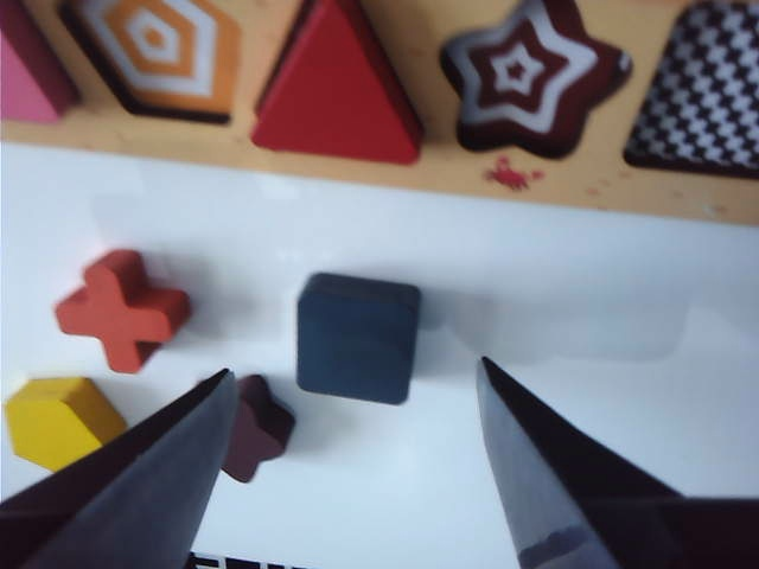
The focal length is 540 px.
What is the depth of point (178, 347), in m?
0.169
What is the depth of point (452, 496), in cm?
18.7
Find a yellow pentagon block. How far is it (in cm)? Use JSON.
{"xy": [59, 417], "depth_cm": 17.4}
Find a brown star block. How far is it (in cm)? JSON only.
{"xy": [255, 424], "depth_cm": 16.4}
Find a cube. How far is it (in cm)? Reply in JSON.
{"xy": [357, 338], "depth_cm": 14.5}
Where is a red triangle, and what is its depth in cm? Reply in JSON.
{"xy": [338, 89], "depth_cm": 10.4}
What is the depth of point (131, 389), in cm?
18.0
